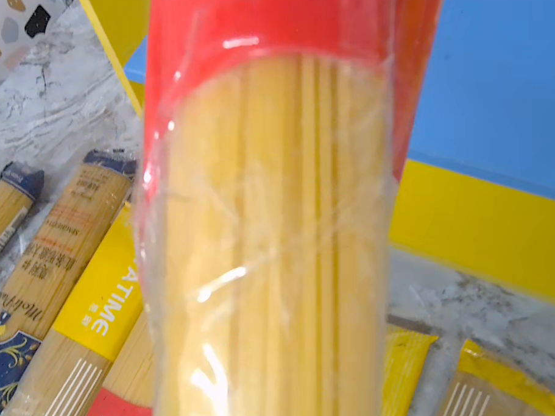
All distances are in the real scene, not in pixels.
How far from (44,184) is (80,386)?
27.1 cm

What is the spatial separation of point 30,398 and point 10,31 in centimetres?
60.0

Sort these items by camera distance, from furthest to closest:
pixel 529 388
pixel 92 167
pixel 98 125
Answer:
pixel 98 125 > pixel 92 167 > pixel 529 388

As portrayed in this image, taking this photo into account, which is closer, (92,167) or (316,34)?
(316,34)

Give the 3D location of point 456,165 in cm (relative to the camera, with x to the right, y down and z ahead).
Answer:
(12.7, -2.7, 30.8)

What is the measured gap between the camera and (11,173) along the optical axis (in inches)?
19.00

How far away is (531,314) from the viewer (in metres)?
0.386

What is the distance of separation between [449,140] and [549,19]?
0.143m

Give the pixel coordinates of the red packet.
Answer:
[268, 264]

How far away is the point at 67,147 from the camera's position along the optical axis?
0.544 metres

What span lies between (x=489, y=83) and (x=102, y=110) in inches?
18.61

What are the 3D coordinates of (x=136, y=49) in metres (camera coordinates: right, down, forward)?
(-0.137, -0.140, 0.397)

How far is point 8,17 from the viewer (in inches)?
26.77

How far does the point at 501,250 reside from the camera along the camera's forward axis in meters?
0.409

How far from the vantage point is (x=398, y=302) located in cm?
40.3

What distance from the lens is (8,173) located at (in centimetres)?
48.4

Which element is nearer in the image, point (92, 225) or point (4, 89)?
point (92, 225)

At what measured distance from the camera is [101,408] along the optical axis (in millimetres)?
323
